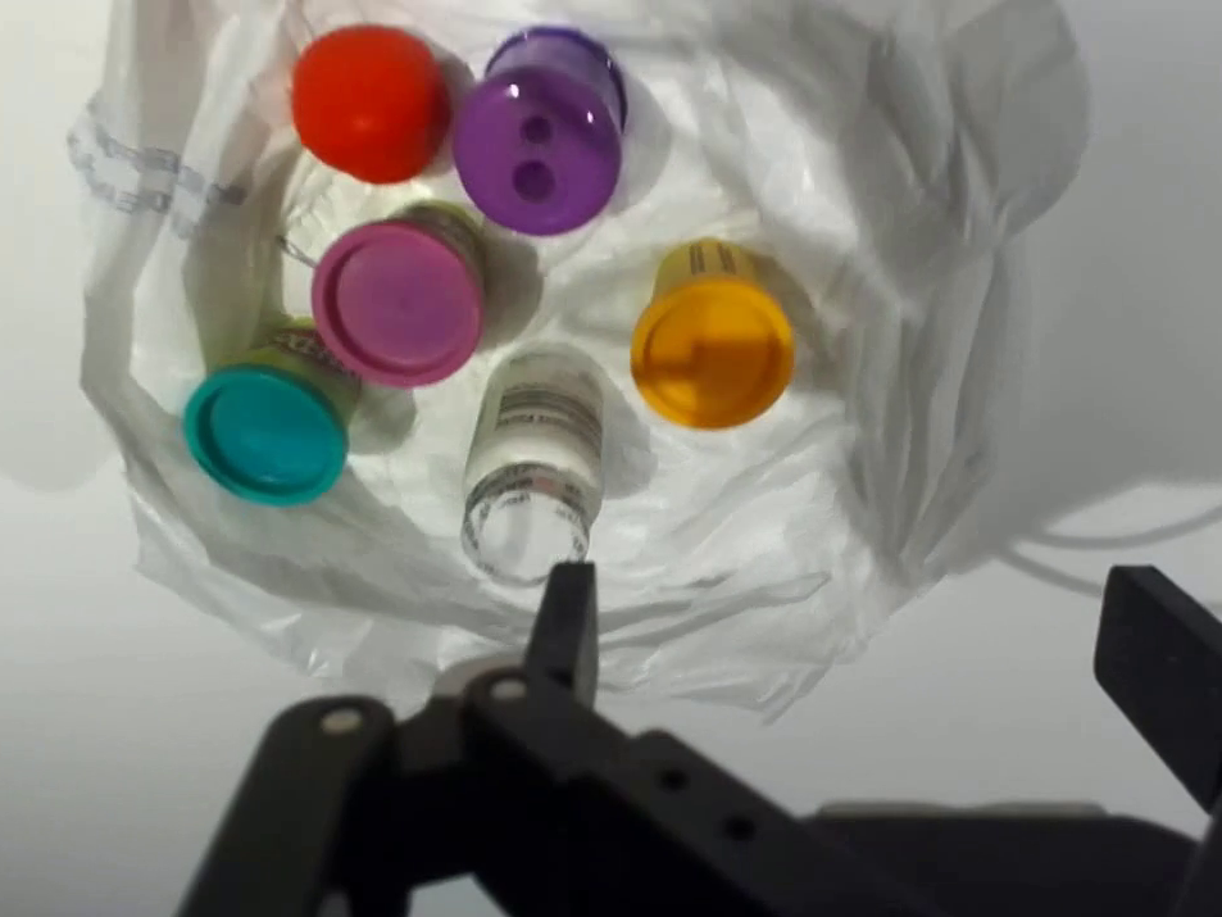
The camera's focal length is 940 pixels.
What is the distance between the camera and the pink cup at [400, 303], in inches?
~11.1 inches

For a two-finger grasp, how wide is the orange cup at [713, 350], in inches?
~2.0 inches

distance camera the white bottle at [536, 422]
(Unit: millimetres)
~301 millimetres

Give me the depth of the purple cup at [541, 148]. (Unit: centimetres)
~25.1 centimetres

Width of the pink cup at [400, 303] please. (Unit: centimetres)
~5.0 centimetres

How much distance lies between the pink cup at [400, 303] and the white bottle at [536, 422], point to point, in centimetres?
~5.5 centimetres

